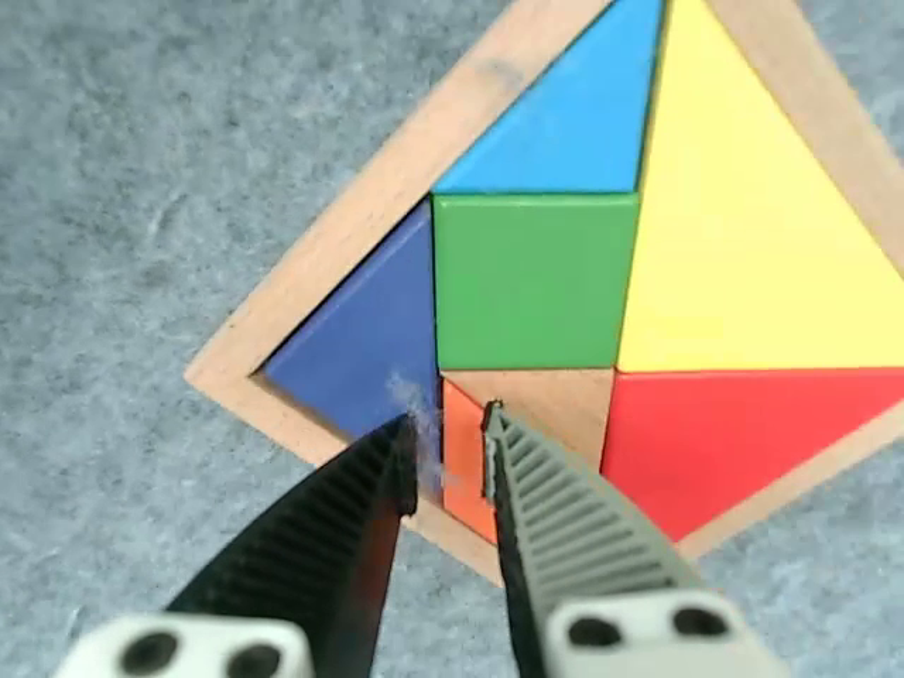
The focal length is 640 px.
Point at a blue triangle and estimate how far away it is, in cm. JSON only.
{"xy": [569, 137], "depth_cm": 10.4}
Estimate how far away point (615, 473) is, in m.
0.141
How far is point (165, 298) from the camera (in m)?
0.128
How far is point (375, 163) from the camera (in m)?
0.107
